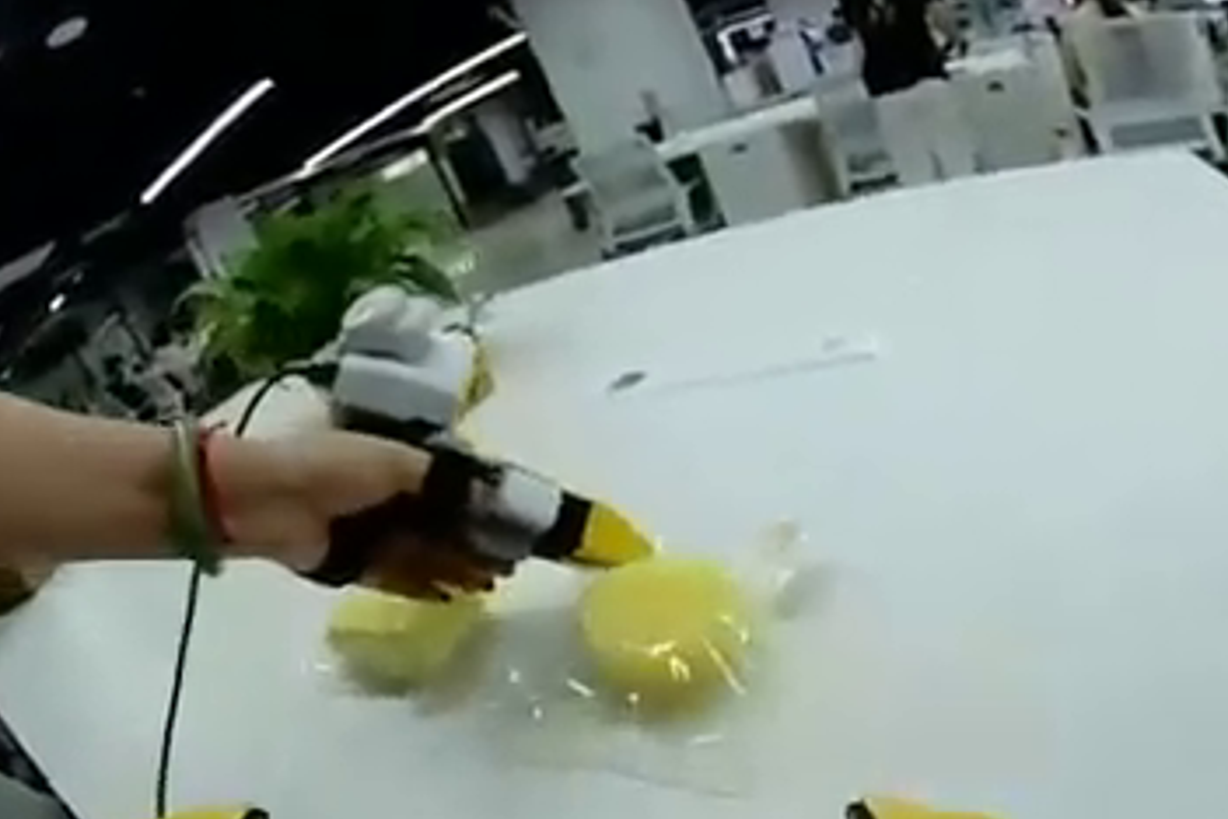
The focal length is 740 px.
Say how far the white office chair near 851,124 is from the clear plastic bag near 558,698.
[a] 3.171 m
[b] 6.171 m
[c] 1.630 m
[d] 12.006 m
a
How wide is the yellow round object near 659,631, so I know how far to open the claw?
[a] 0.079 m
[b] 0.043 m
a
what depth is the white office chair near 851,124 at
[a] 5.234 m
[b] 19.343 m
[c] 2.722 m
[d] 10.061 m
c
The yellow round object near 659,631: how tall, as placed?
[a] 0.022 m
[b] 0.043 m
b
